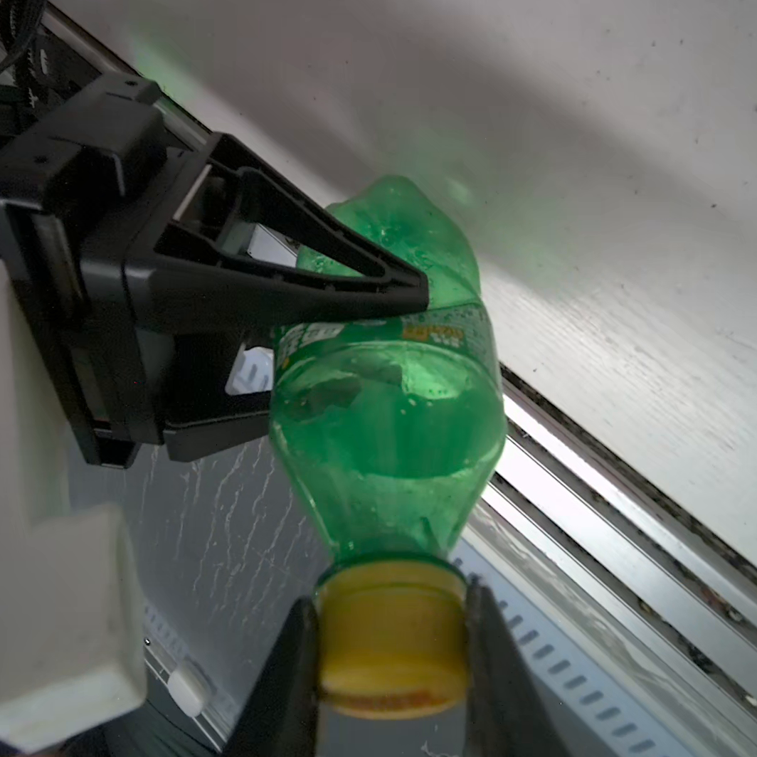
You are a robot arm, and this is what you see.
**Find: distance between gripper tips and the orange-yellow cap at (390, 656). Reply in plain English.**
Straight-line range from the fingertips to the orange-yellow cap at (390, 656): 13 millimetres.

